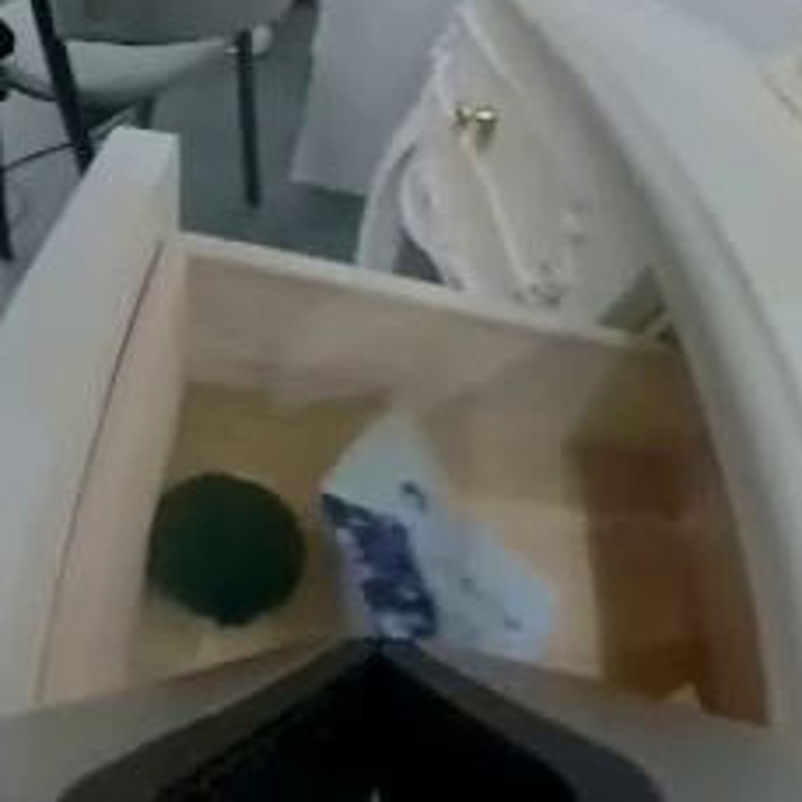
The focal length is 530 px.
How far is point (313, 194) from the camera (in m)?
1.283
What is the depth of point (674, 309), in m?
0.164
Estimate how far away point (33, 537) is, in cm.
8.2
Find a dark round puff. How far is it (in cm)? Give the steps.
Pixel: (222, 548)
Endpoints: (227, 474), (227, 625)
Span in the image = 625 - 474 = 151 px
Physical span ≈ 5.3 cm
Depth = focal length * physical span / span in the image = 530 * 5.3 / 151 = 18.6 cm
